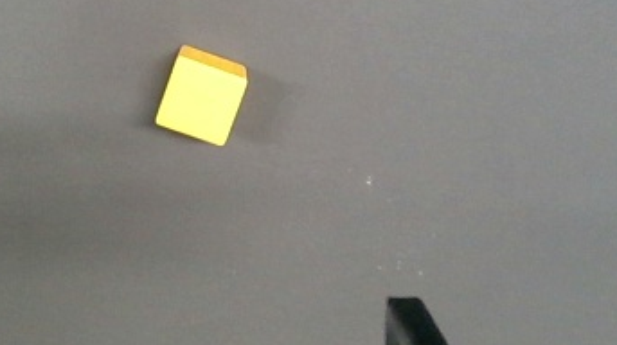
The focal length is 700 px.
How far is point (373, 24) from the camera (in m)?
0.513
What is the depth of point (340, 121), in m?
0.527
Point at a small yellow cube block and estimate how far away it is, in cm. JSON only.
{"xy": [205, 87], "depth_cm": 46.9}
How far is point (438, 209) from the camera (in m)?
0.540
